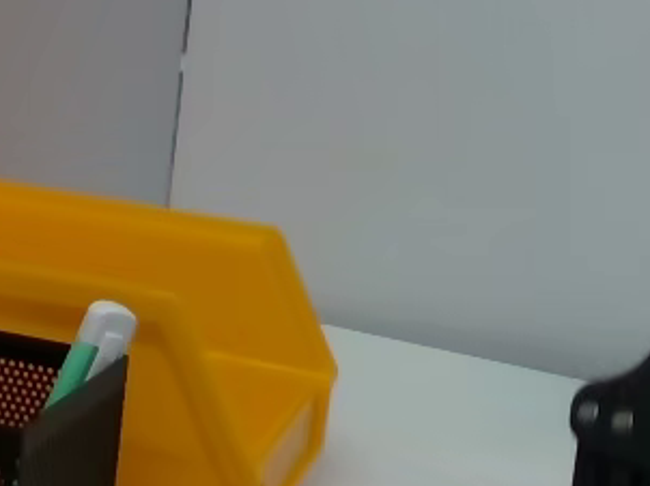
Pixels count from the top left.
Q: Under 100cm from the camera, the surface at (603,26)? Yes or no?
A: Yes
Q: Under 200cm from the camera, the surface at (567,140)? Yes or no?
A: Yes
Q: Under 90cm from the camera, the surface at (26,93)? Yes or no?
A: Yes
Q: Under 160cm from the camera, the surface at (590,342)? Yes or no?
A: Yes
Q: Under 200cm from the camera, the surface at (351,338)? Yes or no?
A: Yes
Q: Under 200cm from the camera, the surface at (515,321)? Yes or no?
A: Yes
